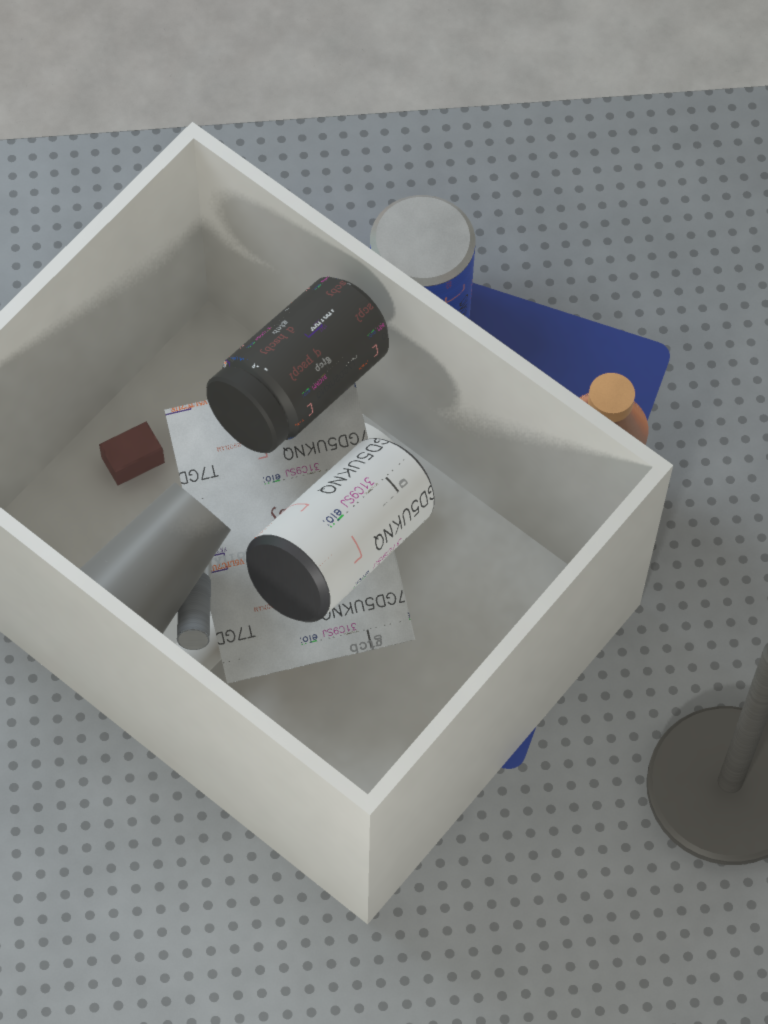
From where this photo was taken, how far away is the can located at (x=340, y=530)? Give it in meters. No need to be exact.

1.7 meters.

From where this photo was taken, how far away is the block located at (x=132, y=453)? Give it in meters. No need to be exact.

2.0 meters.

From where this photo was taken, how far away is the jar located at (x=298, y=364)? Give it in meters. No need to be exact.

1.8 meters.

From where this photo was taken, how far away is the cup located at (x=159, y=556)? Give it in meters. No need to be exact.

1.8 meters.

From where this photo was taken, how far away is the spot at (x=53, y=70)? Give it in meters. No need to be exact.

3.2 meters.

